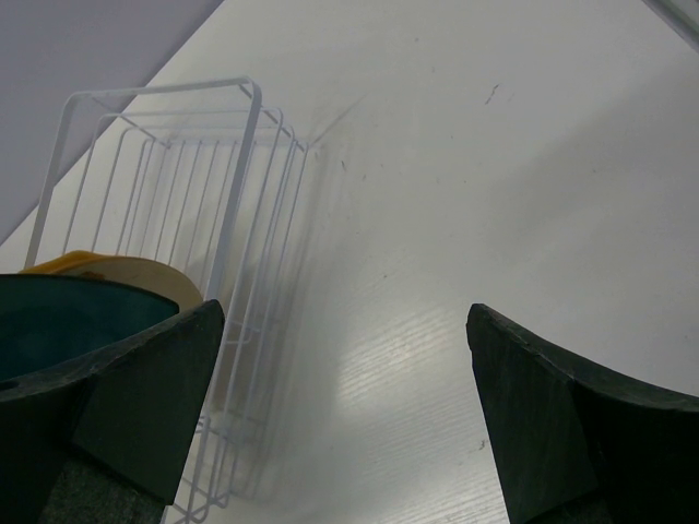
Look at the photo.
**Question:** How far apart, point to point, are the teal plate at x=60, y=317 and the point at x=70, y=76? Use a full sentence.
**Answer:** The estimated distance from the point at x=70, y=76 to the teal plate at x=60, y=317 is 402 mm.

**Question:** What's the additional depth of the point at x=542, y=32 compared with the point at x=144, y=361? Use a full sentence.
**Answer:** From the viewpoint, the point at x=542, y=32 is farther than the point at x=144, y=361 by approximately 248 mm.

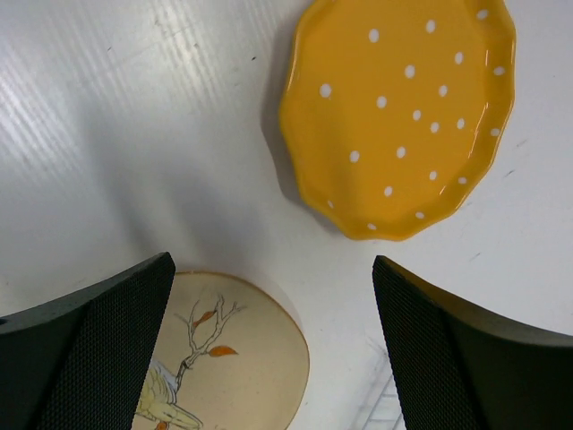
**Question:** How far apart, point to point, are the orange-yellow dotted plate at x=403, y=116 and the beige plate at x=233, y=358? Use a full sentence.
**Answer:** The estimated distance from the beige plate at x=233, y=358 to the orange-yellow dotted plate at x=403, y=116 is 213 mm.

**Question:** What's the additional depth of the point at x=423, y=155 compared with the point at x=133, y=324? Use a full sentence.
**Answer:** From the viewpoint, the point at x=423, y=155 is farther than the point at x=133, y=324 by approximately 152 mm.

